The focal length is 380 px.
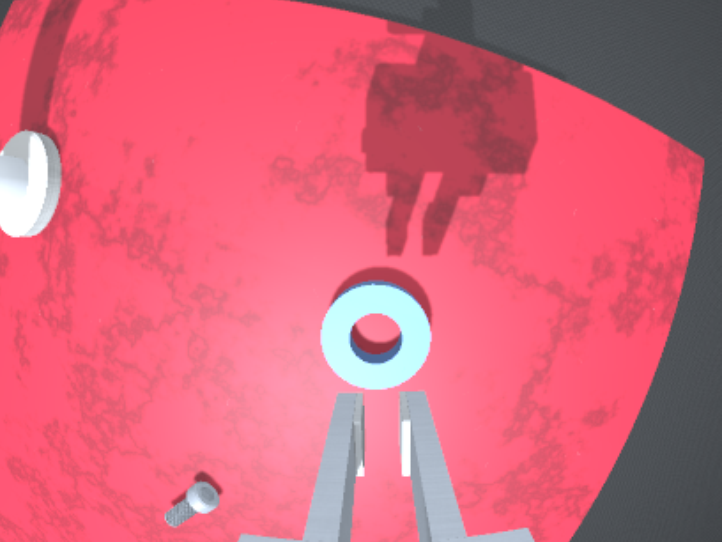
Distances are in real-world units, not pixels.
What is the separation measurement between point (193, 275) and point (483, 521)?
29.7cm

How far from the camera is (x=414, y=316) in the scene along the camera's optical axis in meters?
0.225

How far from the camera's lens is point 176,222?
0.244m

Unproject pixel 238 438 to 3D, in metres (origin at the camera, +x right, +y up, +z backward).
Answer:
(-0.093, -0.125, -0.259)

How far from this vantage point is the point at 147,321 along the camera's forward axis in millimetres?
253

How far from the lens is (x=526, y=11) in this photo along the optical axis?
90.6cm

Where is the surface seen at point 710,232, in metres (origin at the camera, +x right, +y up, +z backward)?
(1.232, 0.118, -0.950)

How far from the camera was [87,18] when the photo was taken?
0.229 metres

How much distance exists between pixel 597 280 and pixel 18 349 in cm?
50.7

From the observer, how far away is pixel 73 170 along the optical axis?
0.243 meters

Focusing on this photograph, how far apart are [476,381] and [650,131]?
0.235 meters

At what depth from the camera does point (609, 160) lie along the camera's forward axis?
0.228 metres

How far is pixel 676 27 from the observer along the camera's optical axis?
2.855 ft
